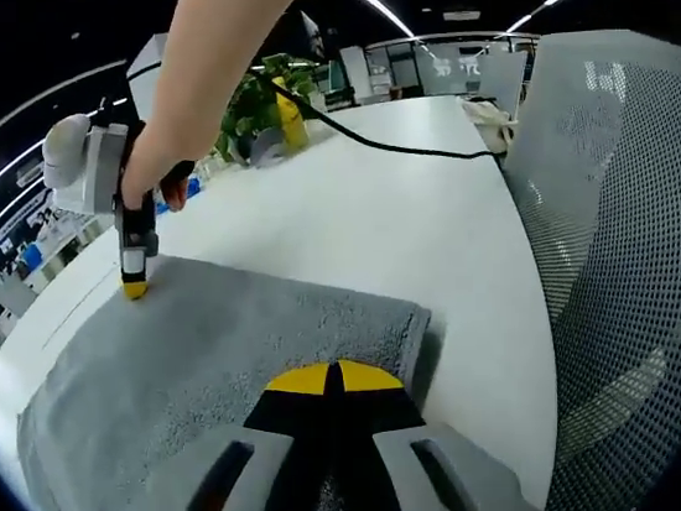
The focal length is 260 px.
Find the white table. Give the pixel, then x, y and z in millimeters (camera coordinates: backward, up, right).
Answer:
[389, 228], at (-225, 24, 42)

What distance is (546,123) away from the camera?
19.3 centimetres

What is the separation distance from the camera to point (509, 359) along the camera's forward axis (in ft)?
0.331

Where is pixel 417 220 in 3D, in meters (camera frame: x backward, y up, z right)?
(-0.223, 0.030, 0.068)

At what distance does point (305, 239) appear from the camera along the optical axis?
0.244 metres

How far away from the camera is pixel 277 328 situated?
0.462 feet

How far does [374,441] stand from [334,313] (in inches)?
3.26

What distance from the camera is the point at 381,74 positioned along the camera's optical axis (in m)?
5.688

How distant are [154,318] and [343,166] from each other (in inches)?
13.77

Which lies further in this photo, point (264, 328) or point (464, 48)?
point (464, 48)

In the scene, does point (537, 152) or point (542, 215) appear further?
point (537, 152)

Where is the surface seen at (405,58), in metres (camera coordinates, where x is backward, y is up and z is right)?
(-5.108, 4.960, 1.645)

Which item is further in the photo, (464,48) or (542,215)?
(464,48)

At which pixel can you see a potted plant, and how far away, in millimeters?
[260, 99], 570 millimeters

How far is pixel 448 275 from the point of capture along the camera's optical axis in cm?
16.0

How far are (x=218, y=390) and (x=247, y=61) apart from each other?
0.626 ft

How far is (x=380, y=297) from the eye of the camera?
134mm

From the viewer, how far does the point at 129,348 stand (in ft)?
0.499

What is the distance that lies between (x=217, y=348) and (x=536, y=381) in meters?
0.177

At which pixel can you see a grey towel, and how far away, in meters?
(242, 353), 0.134 meters

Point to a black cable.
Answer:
(389, 147)
